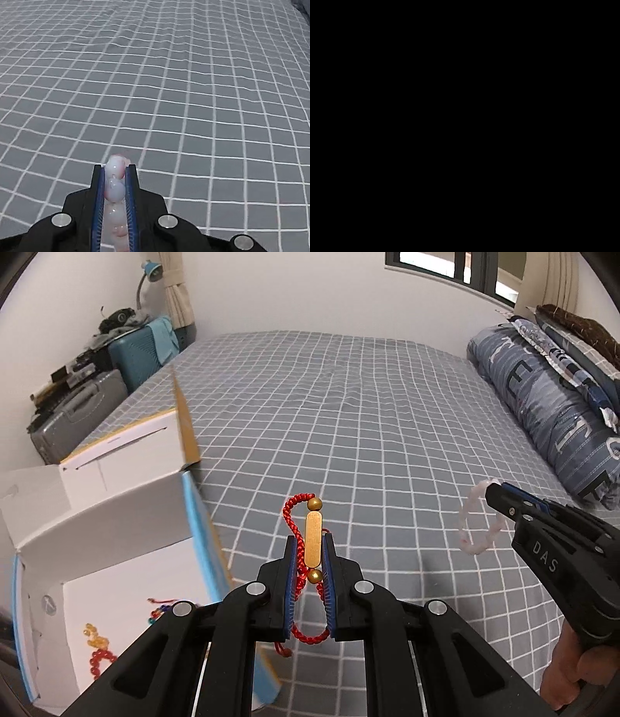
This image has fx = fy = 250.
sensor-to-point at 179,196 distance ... 30 cm.
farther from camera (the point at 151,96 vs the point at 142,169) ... The point at 151,96.
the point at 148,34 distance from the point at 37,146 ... 41 cm.
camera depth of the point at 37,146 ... 34 cm.
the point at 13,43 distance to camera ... 56 cm.
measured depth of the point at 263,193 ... 30 cm.
